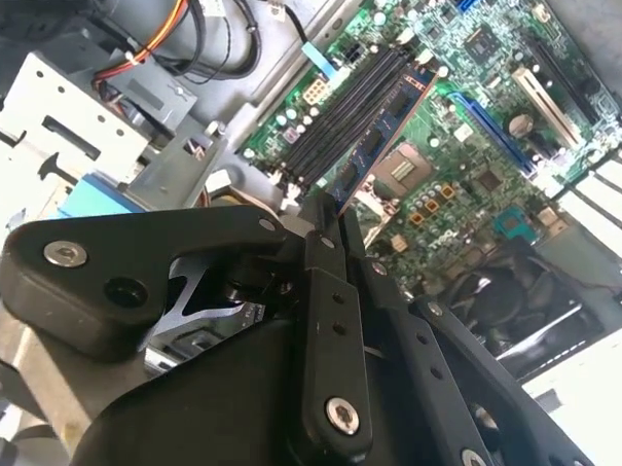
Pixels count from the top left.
the spot at (431, 248) distance to camera	404 mm
the spot at (23, 180) observed depth	212 mm
measured depth of the spot at (9, 334)	69 mm
camera depth of the spot at (212, 355)	72 mm
depth of the spot at (341, 33)	307 mm
the spot at (235, 402) camera distance	65 mm
